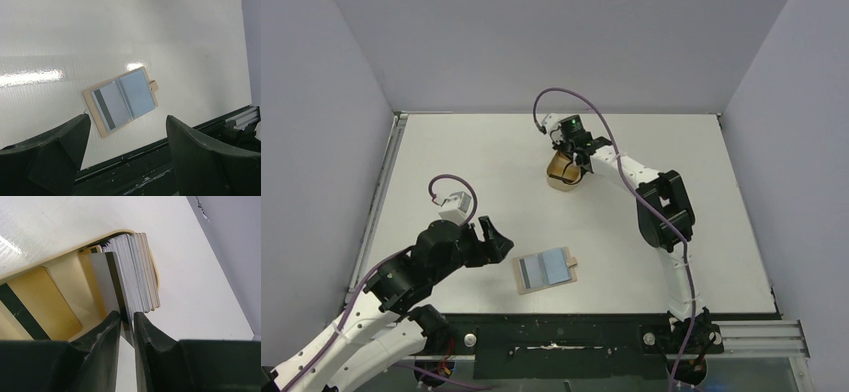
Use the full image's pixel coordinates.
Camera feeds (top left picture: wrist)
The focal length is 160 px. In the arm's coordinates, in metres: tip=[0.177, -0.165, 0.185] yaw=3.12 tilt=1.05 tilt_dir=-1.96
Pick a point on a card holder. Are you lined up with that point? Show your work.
Card holder: pixel (122, 101)
Spot straight below the gripper: (81, 111)
Gap right in the image ≈ 0.085 m
Gap up in the image ≈ 0.021 m
Image right, in the arm's axes = (cos(yaw), sin(yaw)) = (cos(3.12), sin(3.12)) = (-1.000, 0.022)
Image up, in the arm's axes = (-sin(yaw), cos(yaw)) = (-0.022, -1.000)
Move = gap right × image right + gap up × image up = 0.085 × (-1.000, 0.022) + 0.021 × (-0.022, -1.000) = (-0.085, -0.019) m
New position = tip + move = (0.177, -0.165) + (-0.085, -0.019) = (0.092, -0.184) m
Length of the move = √((-0.085)² + (-0.019)²) = 0.087 m
Lined up (within 0.02 m)? 0.087 ≥ 0.02, so no
